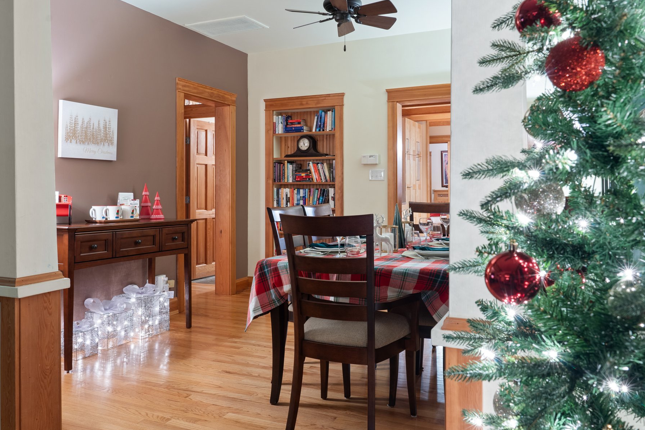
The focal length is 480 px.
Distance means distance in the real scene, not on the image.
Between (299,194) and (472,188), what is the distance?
186 inches

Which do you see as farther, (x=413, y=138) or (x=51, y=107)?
(x=413, y=138)

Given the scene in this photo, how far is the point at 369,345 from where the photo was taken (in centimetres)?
208

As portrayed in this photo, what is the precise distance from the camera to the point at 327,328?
221 cm

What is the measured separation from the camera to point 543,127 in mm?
729

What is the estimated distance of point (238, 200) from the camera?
19.0ft

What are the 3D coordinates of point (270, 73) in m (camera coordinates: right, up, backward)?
(-0.63, 1.72, -5.82)

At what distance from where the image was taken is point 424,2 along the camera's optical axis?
428cm

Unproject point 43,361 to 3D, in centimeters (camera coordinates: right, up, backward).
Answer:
(-111, -58, -192)

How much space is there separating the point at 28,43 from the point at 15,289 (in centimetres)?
93

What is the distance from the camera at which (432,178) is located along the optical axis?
1007 cm

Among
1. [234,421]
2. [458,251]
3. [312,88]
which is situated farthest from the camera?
[312,88]

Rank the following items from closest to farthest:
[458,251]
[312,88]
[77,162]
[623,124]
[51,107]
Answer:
1. [623,124]
2. [458,251]
3. [51,107]
4. [77,162]
5. [312,88]

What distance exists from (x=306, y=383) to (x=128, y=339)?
170 cm

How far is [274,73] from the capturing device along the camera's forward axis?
5.80 m

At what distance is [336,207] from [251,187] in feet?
3.72

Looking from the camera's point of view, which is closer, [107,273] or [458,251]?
[458,251]

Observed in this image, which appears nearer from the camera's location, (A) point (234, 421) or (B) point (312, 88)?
(A) point (234, 421)

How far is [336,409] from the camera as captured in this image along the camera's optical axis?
2552mm

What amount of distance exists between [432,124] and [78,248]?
7.41 m

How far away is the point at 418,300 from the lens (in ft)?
7.63

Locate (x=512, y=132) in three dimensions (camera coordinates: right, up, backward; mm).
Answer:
(464, 202, -1174)

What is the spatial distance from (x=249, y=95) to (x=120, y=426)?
4371 millimetres
